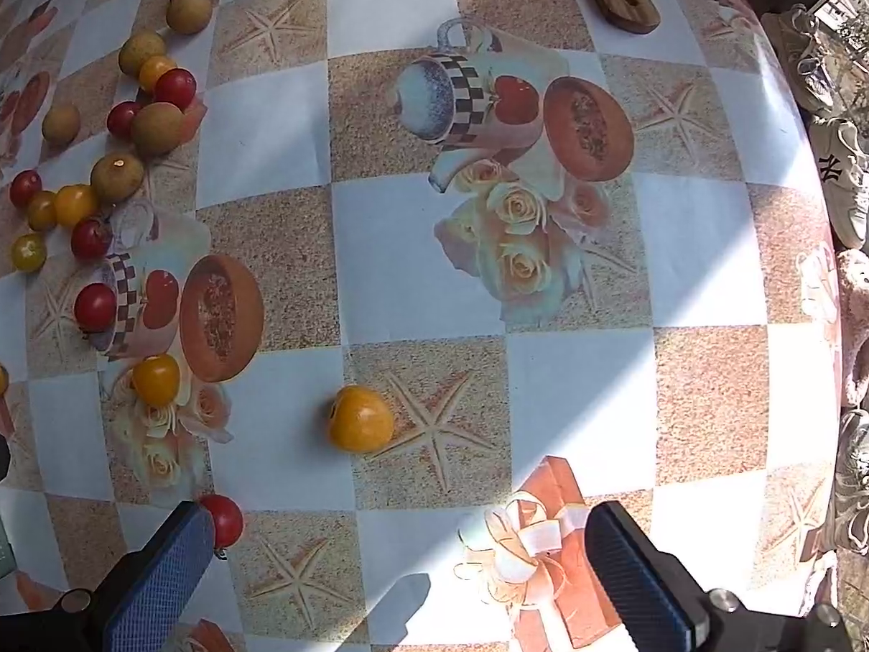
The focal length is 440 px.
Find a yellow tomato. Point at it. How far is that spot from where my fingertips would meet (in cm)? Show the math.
Where the fingertips would meet: at (401, 502), depth: about 12.9 cm
Yellow tomato: at (358, 416), depth: about 15.2 cm
Forward = object depth - fingertip depth = 15.2 - 12.9 = 2.3 cm
Right of the fingertips: about -1.5 cm
Down from the fingertips: about -2.4 cm
Distance = sqrt(forward^2 + right^2 + down^2) = sqrt(2.3^2 + (-1.5)^2 + (-2.4)^2) = 3.6 cm
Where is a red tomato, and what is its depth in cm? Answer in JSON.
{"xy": [175, 88], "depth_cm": 15.3}
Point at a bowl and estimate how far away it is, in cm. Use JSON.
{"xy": [222, 313], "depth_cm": 17.3}
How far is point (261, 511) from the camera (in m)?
0.177
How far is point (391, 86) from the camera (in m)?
0.160
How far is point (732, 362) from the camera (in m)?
0.151
